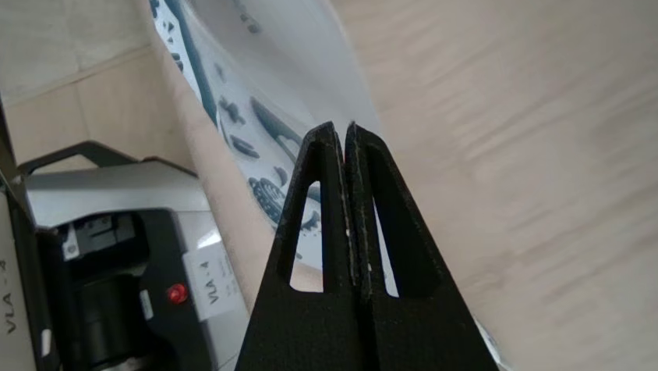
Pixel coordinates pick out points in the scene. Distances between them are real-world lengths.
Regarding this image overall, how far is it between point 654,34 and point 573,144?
8.0 centimetres

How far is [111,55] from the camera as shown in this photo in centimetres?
114.5

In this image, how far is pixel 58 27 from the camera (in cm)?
116.8

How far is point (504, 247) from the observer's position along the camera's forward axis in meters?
0.25

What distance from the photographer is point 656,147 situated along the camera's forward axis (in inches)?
10.24

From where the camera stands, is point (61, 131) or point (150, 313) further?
point (61, 131)

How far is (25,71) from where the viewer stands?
1.15 metres

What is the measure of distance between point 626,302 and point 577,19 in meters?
0.15

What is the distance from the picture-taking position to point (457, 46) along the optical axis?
274 millimetres

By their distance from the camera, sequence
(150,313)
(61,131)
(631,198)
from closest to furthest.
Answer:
(631,198) < (150,313) < (61,131)

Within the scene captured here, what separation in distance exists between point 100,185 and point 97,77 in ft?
1.47

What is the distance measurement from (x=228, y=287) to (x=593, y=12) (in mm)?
618

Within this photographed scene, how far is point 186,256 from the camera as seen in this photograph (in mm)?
770

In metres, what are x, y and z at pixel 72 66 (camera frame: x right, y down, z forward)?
(-0.608, -0.281, 1.141)

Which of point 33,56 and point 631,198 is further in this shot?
point 33,56

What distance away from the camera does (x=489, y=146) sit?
10.27 inches

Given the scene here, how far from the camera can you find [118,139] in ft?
3.59

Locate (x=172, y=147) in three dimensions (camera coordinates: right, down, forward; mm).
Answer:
(-346, -85, 1088)

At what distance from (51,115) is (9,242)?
2.665ft

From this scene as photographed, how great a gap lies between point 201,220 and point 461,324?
742 mm

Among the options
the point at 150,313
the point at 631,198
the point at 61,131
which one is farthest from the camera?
the point at 61,131

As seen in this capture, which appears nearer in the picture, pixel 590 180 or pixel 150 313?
pixel 590 180

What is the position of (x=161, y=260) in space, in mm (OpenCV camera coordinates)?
(-261, 116, 773)
